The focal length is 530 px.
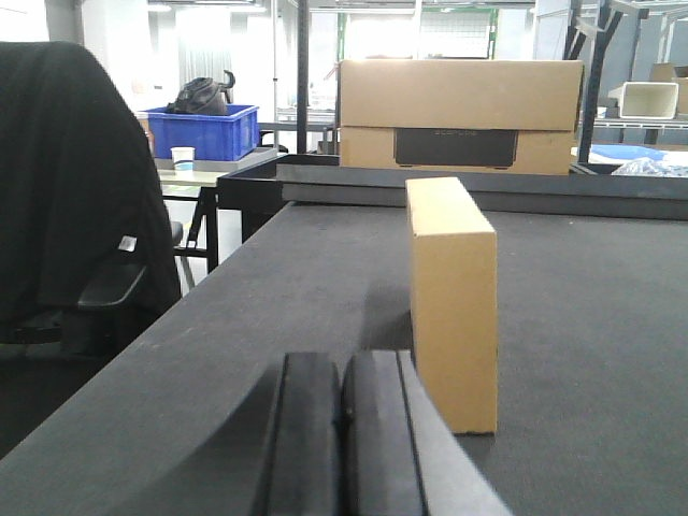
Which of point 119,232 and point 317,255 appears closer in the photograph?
point 317,255

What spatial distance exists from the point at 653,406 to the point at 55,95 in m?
1.108

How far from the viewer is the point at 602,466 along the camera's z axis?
14.00 inches

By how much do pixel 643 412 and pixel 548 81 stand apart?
77.2 centimetres

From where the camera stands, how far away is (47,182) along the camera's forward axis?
1.083m

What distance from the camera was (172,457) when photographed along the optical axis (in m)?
0.361

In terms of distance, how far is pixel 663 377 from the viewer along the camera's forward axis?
0.468 meters

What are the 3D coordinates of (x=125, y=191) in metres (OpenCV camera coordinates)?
(-0.440, -0.093, 1.143)

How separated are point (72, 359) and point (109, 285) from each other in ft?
0.928

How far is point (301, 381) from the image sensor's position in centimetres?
9.5

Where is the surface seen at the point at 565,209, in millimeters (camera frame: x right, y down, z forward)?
(468, -52, 1058)

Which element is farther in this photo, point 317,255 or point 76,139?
point 76,139

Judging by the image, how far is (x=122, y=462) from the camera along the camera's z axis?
35.7 cm

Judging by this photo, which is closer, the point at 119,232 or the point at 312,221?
the point at 312,221

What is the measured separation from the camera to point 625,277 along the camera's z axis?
71.8cm

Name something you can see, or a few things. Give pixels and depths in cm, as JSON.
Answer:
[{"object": "chair", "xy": [75, 194], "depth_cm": 108.6}]

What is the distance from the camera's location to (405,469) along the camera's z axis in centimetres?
7.5

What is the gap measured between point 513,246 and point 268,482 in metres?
0.835
